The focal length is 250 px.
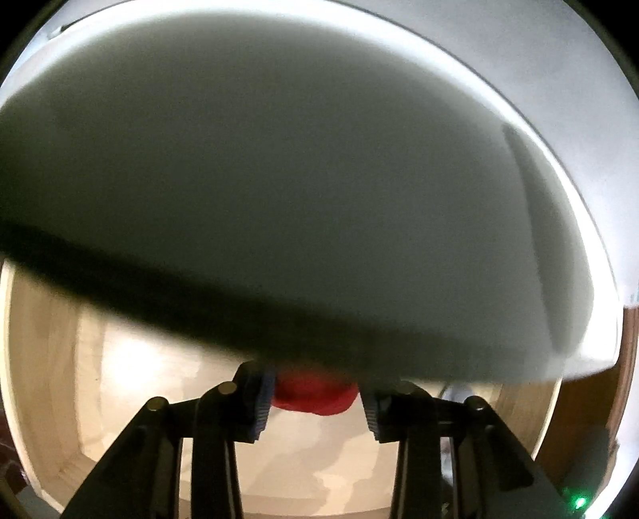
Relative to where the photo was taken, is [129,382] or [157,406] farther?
[129,382]

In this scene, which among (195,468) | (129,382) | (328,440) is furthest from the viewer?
(328,440)

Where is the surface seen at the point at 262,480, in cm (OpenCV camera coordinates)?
(-3.4, 13.3, 11.5)

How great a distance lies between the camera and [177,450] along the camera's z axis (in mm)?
50

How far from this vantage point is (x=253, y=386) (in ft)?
0.25

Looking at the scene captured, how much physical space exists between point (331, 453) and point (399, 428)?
0.327 feet

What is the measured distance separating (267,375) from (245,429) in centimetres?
2.5

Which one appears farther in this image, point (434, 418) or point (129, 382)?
point (129, 382)

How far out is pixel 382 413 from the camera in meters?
0.07

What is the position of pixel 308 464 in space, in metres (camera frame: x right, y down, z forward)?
(-0.005, 0.122, 0.124)

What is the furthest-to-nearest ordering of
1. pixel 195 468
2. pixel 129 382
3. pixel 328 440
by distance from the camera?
pixel 328 440
pixel 129 382
pixel 195 468

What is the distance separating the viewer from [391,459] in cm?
13.8

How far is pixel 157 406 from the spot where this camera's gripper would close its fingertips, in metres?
0.09

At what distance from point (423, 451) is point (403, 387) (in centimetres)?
2.9

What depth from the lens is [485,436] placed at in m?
0.04

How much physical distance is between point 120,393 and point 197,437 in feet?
0.34

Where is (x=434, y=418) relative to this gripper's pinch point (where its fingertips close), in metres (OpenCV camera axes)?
(0.035, 0.007, -0.075)

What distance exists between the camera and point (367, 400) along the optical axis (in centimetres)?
7.2

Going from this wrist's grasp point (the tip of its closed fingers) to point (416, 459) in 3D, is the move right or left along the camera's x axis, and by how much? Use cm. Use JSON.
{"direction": "right", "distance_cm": 2.4}

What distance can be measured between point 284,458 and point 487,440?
0.12 m

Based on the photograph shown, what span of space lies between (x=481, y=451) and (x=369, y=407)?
0.131 ft

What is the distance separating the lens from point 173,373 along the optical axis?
112 mm

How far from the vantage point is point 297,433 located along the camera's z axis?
125 mm

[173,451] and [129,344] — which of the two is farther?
[129,344]

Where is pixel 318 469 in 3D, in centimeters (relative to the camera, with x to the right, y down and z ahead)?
(0.2, 12.9, 12.5)

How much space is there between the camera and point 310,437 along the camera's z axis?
12.7cm
